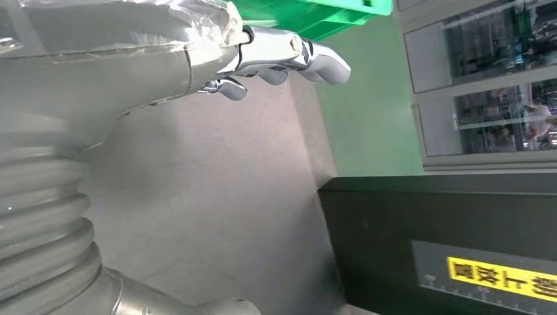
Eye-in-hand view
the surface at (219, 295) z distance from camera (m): 0.21
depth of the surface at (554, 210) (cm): 18
